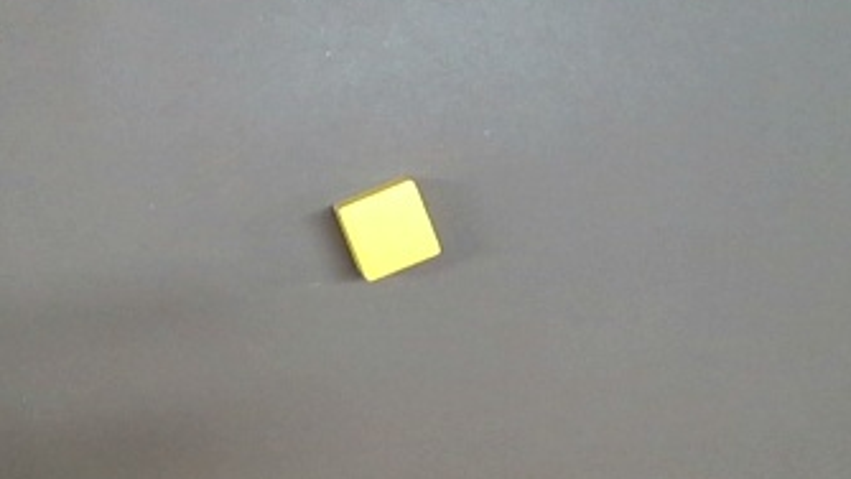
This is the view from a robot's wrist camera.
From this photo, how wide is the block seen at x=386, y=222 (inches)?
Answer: 2.0
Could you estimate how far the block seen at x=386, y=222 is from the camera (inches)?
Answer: 24.4
